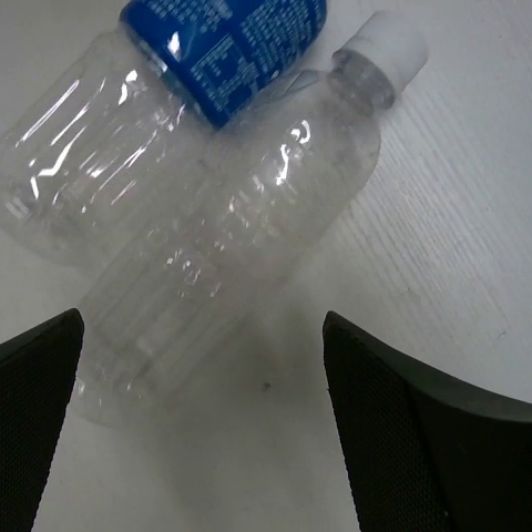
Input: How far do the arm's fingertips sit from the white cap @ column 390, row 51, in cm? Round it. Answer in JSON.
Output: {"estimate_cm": 13}
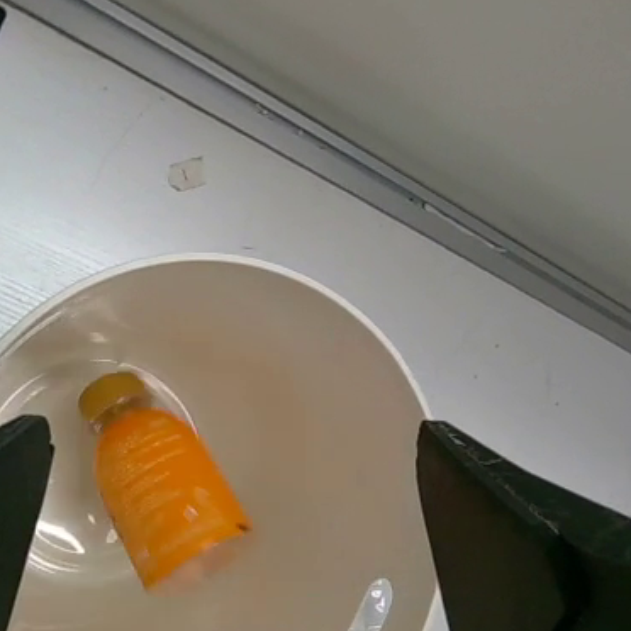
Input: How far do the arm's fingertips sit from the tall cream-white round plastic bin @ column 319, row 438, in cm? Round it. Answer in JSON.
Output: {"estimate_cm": 17}
